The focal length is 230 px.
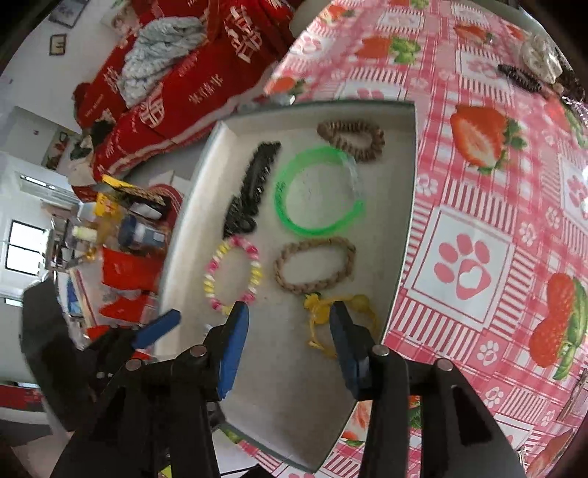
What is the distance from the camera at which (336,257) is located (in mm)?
165

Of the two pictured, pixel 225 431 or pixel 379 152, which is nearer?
pixel 379 152

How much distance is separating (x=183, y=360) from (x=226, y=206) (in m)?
0.185

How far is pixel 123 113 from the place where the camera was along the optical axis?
4.113 feet

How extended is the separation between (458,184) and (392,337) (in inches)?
4.99

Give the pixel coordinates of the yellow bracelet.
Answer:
(317, 313)

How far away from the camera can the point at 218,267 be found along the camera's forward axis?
21.5 cm

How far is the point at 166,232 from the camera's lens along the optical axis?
0.599 m

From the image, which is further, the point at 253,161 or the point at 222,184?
the point at 222,184

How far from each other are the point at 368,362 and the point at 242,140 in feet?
0.835

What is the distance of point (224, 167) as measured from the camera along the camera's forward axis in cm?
24.7

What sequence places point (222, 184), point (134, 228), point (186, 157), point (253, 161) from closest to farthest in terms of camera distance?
point (253, 161)
point (222, 184)
point (134, 228)
point (186, 157)

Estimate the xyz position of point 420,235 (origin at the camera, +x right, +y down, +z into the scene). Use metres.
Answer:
(0.096, -0.011, 0.144)

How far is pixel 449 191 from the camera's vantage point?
0.447 ft

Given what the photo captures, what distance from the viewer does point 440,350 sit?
12.1 centimetres

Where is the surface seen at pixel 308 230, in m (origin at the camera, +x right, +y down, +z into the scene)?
(0.015, -0.015, 0.165)

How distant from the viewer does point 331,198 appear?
6.91 inches

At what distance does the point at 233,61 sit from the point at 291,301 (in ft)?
3.173
